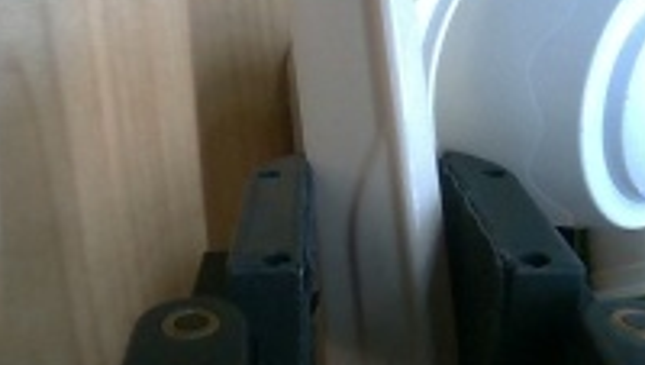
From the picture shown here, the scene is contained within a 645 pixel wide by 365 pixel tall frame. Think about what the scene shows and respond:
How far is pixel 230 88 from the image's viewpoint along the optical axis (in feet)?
0.474

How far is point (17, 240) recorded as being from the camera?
0.105 metres

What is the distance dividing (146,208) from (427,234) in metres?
0.057

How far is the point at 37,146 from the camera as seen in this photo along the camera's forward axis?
109mm

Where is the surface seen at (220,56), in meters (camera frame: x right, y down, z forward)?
(-0.021, -0.026, 0.144)

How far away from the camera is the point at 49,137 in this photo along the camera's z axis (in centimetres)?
11.1

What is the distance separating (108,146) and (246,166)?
1.30 inches

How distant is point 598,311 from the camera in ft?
0.232

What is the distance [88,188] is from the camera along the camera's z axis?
0.378 ft

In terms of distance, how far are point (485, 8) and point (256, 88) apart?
59 millimetres

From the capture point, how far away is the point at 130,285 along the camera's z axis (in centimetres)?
11.9

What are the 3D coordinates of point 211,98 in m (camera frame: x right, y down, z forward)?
(-0.022, -0.017, 0.140)

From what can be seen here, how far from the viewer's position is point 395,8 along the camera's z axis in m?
0.090

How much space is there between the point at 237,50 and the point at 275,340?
88 mm

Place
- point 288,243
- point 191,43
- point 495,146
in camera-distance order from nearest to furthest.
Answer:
point 288,243 → point 495,146 → point 191,43

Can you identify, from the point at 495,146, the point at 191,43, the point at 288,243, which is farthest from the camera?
the point at 191,43

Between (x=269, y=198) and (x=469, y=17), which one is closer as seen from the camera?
(x=269, y=198)

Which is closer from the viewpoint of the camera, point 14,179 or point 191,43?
point 14,179

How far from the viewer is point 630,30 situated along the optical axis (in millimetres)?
98

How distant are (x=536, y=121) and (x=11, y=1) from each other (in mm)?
83

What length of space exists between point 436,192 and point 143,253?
2.25 inches

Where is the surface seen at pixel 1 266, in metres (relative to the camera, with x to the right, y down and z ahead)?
(-0.047, 0.012, 0.102)

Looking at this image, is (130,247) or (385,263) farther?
(130,247)
